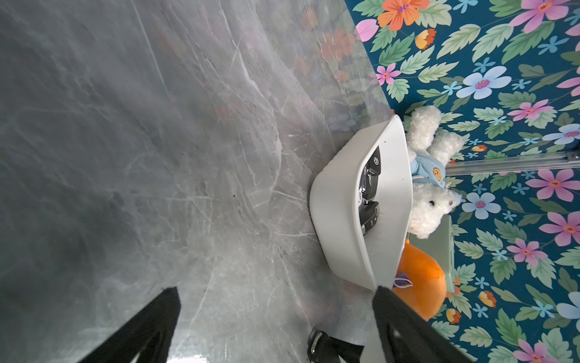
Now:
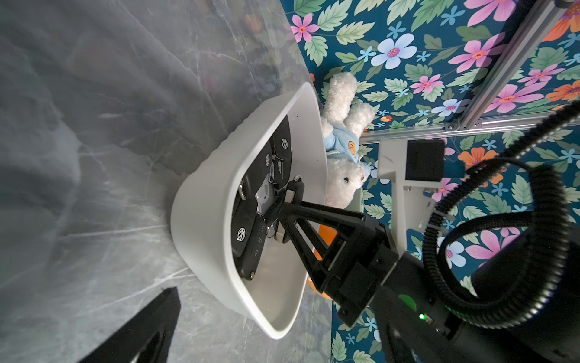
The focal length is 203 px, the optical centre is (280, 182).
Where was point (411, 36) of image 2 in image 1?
[503, 68]
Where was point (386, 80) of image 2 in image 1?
[476, 109]
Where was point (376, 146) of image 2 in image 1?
[468, 177]
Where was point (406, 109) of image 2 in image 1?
[505, 138]
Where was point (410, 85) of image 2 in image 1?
[507, 113]
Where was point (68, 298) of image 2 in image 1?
[273, 222]
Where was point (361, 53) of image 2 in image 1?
[444, 88]
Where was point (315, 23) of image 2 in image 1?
[398, 69]
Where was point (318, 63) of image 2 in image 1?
[399, 100]
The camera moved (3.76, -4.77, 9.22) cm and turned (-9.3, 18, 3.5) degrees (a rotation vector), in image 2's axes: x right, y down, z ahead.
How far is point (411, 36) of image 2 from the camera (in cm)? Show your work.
Match in image 1: (503, 68)
Lens distortion: small, but non-square pixels can throw off triangulation
Depth by eye ≈ 41.5 cm
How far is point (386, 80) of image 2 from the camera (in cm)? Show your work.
Match in image 1: (476, 109)
Lens distortion: small
Corrected for the turn = (476, 109) rotated by (9.3, -18, -3.5) degrees = (383, 80)
Disparity in x = 383 − 386 = -3 px, too small to triangulate
Depth by eye ≈ 53.3 cm
